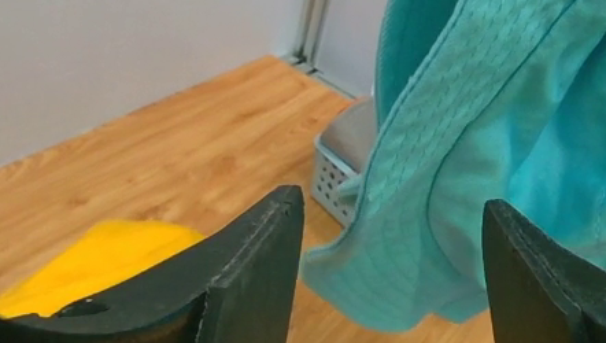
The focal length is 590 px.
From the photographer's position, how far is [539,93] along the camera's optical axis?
0.160 meters

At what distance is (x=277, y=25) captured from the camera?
911 mm

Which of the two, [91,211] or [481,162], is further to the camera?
[91,211]

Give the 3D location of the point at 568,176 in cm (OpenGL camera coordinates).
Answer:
(8.4, -0.2, -17.9)

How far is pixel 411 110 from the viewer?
0.141 metres

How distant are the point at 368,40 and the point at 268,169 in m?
0.315

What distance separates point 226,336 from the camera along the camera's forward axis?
8.8 cm

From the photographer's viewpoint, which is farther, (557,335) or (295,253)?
(295,253)

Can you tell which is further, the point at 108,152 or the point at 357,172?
the point at 108,152

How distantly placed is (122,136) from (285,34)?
0.334 meters

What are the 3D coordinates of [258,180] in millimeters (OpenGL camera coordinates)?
(-49, -9, -709)

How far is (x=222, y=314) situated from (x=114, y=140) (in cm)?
66.2

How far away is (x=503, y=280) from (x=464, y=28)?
5.6 cm

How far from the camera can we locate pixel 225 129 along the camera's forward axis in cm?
77.0

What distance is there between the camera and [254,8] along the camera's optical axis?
84.2cm

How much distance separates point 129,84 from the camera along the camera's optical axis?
0.732 meters

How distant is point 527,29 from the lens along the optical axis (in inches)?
5.47

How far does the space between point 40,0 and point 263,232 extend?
1.801ft

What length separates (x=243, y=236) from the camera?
11.1 centimetres

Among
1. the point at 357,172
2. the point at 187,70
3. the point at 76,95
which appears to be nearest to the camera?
the point at 357,172

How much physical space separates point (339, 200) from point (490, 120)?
0.495m

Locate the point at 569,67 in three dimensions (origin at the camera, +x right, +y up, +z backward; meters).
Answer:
(0.075, 0.029, -0.157)

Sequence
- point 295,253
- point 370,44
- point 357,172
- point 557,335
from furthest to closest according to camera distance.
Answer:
point 370,44 → point 357,172 → point 295,253 → point 557,335
